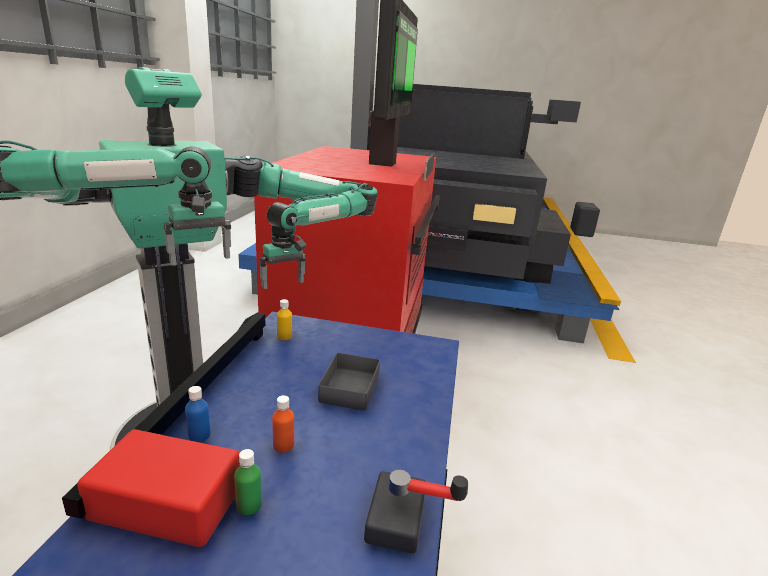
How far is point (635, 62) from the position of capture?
5.639 meters

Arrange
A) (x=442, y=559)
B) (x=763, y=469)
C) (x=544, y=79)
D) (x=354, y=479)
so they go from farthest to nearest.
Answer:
(x=544, y=79), (x=763, y=469), (x=442, y=559), (x=354, y=479)

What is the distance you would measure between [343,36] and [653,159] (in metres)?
4.274

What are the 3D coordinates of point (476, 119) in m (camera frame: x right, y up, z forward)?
(0.777, 1.415, 3.967)

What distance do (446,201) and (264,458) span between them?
2.421 metres

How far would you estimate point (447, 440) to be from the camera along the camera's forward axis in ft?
3.425

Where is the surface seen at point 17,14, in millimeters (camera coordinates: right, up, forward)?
(-2232, 1666, 2877)

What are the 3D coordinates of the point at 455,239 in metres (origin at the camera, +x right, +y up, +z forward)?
(0.477, 0.324, 3.154)

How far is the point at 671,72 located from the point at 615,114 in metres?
0.717

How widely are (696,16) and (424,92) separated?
3785 mm

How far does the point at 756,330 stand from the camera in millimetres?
3867

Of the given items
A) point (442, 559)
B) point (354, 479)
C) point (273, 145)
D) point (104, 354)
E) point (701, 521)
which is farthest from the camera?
point (273, 145)

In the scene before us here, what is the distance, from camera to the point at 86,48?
11.163ft

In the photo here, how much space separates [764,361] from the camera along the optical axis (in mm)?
3384

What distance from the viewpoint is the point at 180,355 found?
1.844 m

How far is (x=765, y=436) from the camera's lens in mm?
2589

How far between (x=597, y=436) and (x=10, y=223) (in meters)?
3.708

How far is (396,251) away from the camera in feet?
6.712

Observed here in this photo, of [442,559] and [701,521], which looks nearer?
[442,559]

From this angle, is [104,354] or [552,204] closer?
[104,354]

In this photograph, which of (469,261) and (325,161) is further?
(469,261)

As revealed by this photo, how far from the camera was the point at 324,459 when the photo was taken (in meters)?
0.965

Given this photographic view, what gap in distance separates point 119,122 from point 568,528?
410.0 cm
